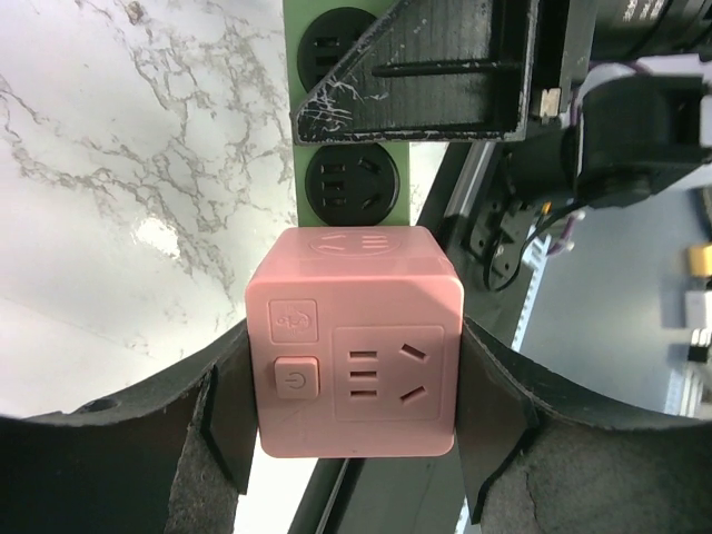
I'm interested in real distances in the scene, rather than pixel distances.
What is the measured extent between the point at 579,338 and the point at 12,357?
490 mm

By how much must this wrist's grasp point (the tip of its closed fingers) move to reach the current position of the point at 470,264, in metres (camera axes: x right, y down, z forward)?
(0.095, -0.023, 0.231)

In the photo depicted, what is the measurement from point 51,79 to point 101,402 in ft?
0.690

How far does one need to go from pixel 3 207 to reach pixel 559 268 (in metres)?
0.457

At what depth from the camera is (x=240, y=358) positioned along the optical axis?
0.109 meters

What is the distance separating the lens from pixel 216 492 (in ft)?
0.300

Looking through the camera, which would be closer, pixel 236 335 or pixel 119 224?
pixel 236 335

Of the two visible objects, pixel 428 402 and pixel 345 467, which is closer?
pixel 428 402

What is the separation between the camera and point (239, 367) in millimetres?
108

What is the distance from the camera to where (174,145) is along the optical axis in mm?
246

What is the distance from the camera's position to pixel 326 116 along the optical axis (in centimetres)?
15.5

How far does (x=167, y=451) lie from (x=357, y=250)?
8.1 centimetres

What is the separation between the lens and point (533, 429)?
0.073 m

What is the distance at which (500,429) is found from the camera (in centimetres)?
9.0

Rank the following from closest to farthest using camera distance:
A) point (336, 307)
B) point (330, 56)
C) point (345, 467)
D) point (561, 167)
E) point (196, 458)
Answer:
point (196, 458) < point (336, 307) < point (330, 56) < point (345, 467) < point (561, 167)

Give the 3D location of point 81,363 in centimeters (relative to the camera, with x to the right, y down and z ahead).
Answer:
(-14.1, 4.7, 21.7)

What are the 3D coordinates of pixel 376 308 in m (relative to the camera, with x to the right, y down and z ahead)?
(0.004, 0.011, 0.116)

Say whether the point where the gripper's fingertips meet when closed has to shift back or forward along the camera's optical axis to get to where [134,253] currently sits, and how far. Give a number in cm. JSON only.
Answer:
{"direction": "forward", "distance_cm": 8.3}

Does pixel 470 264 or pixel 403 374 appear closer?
pixel 403 374

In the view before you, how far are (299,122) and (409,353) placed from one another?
0.300 feet

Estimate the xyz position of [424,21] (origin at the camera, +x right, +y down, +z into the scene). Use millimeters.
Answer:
(21, -83, 145)

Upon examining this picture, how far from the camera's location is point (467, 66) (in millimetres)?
147

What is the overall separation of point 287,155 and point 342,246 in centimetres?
16.6

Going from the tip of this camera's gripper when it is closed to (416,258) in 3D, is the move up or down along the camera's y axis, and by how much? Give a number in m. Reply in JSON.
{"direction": "up", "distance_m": 0.022}

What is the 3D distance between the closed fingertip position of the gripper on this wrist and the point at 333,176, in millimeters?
57

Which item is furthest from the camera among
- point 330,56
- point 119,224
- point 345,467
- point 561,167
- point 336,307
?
point 561,167

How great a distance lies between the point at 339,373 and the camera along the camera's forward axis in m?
0.120
